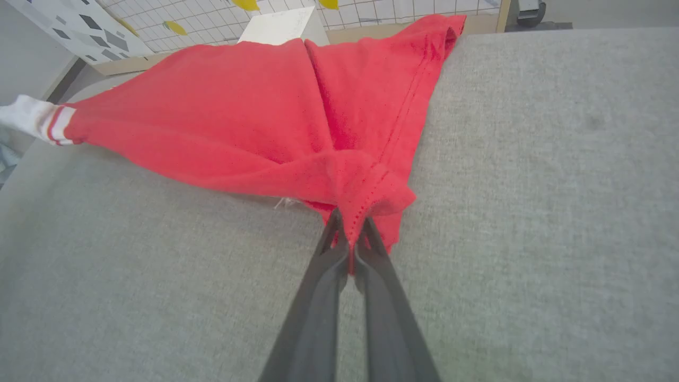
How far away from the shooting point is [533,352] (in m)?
0.105

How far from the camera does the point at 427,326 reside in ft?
0.395

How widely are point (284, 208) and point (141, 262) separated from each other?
12.2cm

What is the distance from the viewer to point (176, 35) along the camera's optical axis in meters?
0.927

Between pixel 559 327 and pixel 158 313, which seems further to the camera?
pixel 158 313

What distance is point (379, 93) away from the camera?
0.560ft

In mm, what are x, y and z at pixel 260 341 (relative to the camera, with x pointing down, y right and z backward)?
(82, -43, -140)

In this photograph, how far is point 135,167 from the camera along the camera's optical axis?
0.251m

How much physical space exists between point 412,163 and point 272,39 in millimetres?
688

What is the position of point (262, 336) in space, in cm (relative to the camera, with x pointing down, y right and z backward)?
(7.9, -4.2, -14.1)

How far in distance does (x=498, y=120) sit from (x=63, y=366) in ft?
1.152

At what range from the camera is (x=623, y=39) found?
163 millimetres

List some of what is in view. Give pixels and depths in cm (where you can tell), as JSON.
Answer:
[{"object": "striped sleeve cuff", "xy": [53, 122]}, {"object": "garment", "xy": [239, 117], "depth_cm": 18.8}]

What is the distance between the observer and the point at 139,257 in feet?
0.643

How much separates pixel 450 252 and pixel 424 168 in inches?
2.02

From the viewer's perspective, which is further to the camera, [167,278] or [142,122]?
[142,122]

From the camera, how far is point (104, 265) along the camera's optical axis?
0.676ft

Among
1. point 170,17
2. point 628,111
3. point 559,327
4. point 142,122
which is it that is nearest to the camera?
point 559,327
